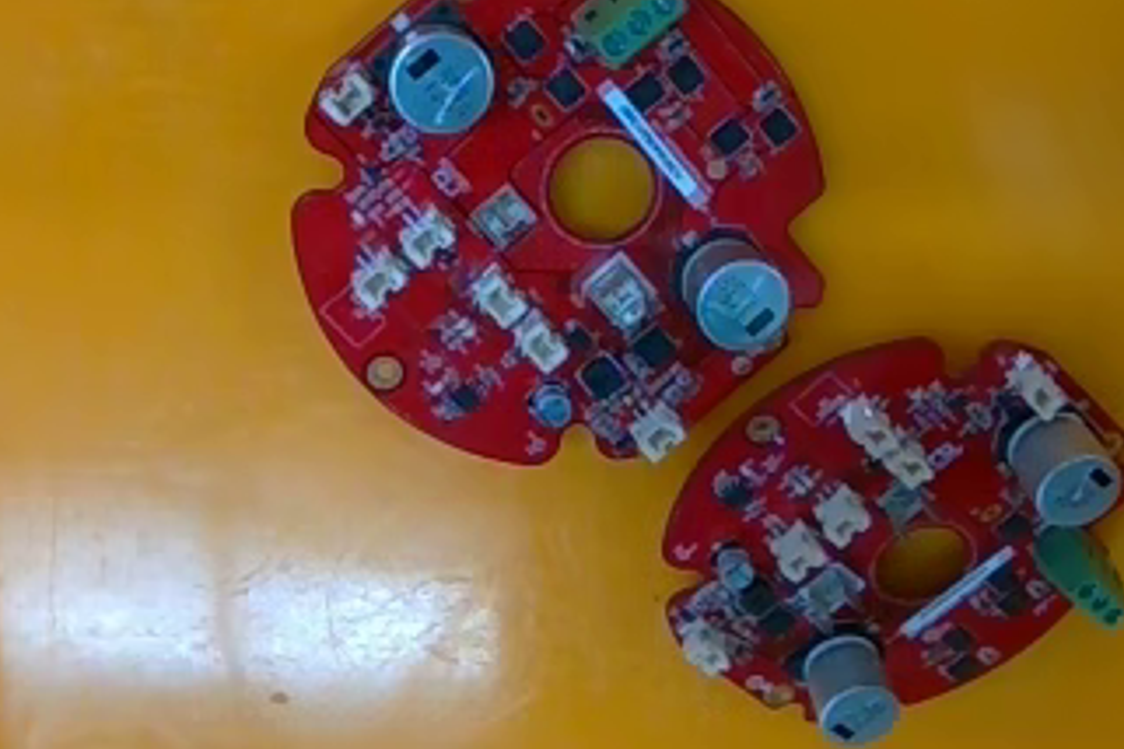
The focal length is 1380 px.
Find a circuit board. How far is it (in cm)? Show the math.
Pixel: (446, 260)
Endpoints: (368, 382), (746, 28)
Size in the image = sqrt((746 - 368)^2 + (382 - 28)^2) = 518 px
Actual size ≈ 9.1 cm
Depth = focal length * actual size / size in the image = 1380 * 9.1 / 518 = 24.2 cm
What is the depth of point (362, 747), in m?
0.29
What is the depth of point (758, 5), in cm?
23.6
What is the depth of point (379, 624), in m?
0.28
